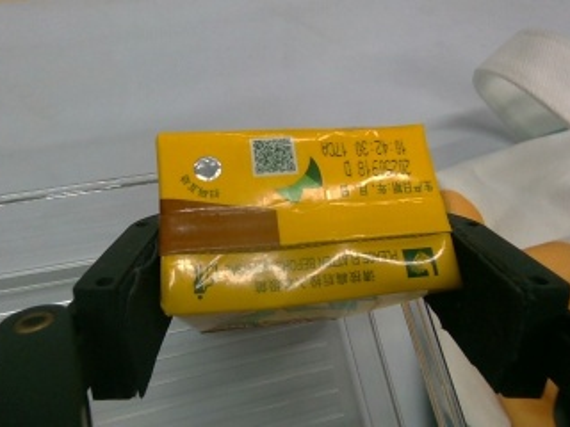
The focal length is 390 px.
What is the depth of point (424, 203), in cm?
7.8
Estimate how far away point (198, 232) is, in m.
0.072
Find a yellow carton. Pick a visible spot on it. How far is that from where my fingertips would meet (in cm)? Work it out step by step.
Where the fingertips would meet: pixel (298, 239), depth ≈ 11.4 cm
Yellow carton: pixel (305, 230), depth ≈ 7.3 cm
Forward = object depth − fingertip depth = 7.3 − 11.4 = -4.1 cm
Right of the fingertips ≈ -0.2 cm
Down from the fingertips ≈ -0.4 cm
Total distance = √(forward² + right² + down²) = √((-4.1)² + (-0.2)² + (-0.4)²) = 4.1 cm
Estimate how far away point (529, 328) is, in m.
0.067
